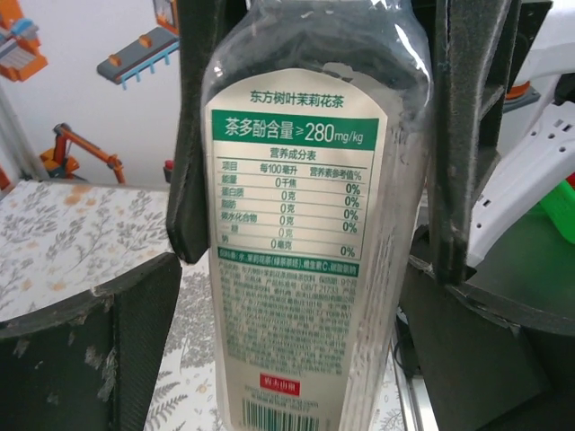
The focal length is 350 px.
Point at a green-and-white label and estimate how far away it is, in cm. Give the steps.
Location: (301, 224)
Edge pixels: (210, 250), (367, 250)
Size in the image = 367 - 210 = 157 px
True size ≈ 4.1 cm
Distance = focal length · true size / size in the image = 350 · 4.1 / 157 = 9.1 cm
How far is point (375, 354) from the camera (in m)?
0.10
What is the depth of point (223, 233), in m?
0.09
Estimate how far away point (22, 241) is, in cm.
59.3
